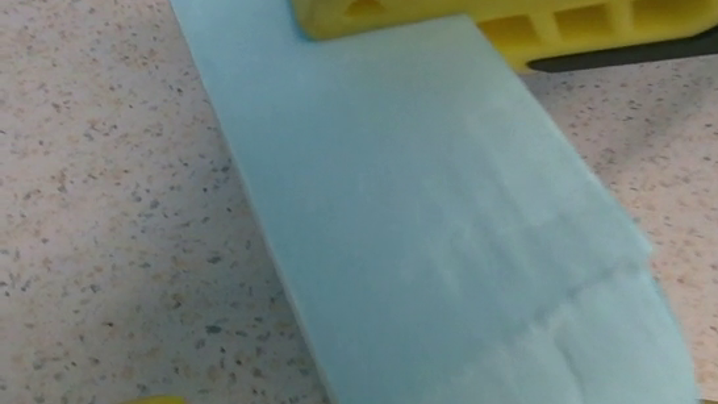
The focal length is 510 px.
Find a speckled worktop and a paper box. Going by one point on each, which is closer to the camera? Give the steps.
Speckled worktop: pixel (105, 252), depth ≈ 18.0 cm
Paper box: pixel (434, 252), depth ≈ 6.3 cm
Depths: 6.3 < 18.0
Closer to the camera: paper box
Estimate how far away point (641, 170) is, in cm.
21.7
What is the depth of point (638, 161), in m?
0.219
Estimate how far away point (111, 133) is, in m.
0.208
